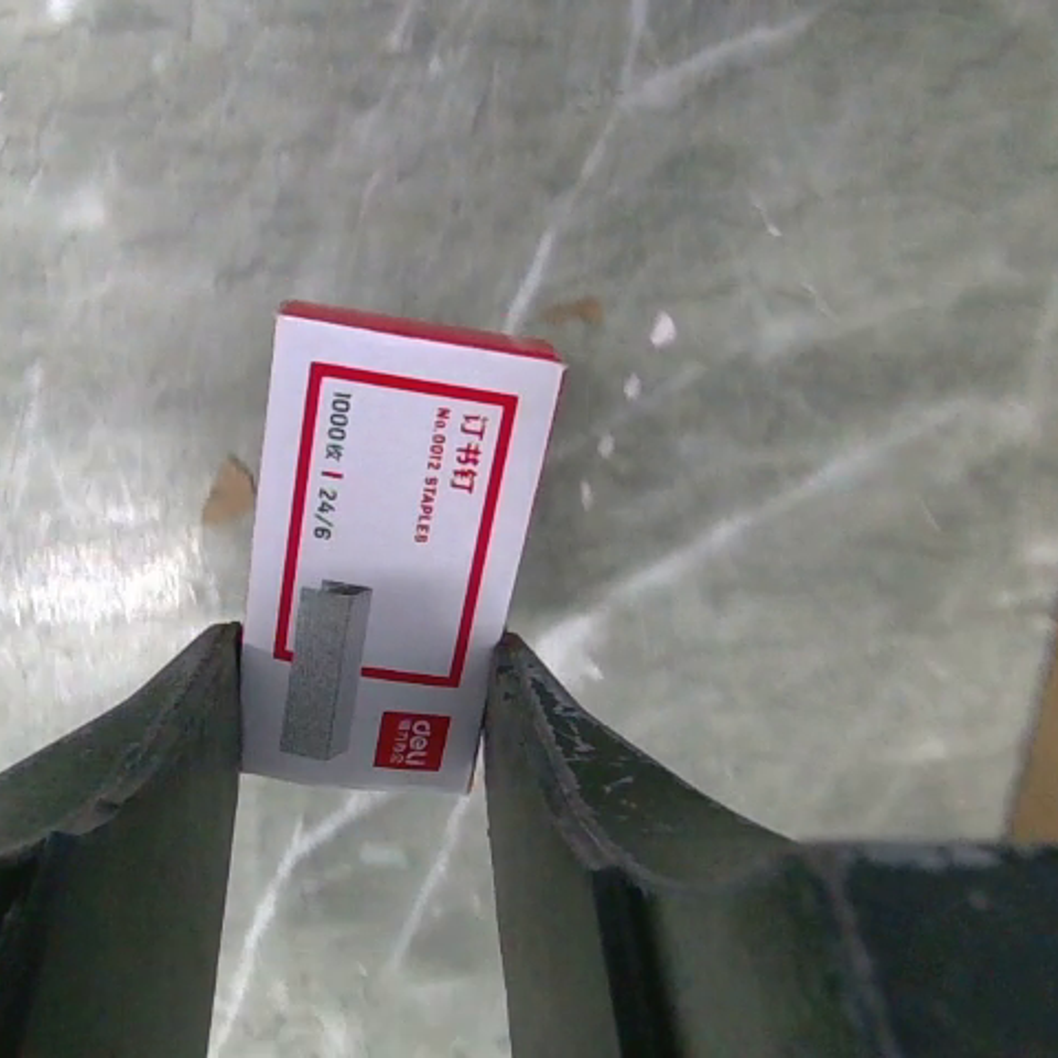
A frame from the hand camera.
[INFO] the paper box located at x=408, y=402 depth estimate: 117 millimetres.
[INFO] width of the paper box located at x=408, y=402 in scene: 35 millimetres.
